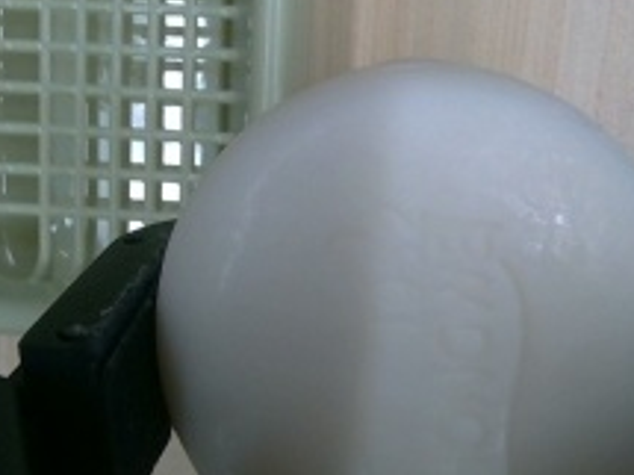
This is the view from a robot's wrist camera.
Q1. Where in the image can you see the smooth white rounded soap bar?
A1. [420, 323]

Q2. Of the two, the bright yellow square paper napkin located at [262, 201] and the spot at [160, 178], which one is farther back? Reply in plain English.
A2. I can't find the bright yellow square paper napkin in this picture.

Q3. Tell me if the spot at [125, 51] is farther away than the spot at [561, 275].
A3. Yes

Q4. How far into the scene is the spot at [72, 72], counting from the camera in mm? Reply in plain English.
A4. The spot at [72, 72] lies at roughly 157 mm from the camera.

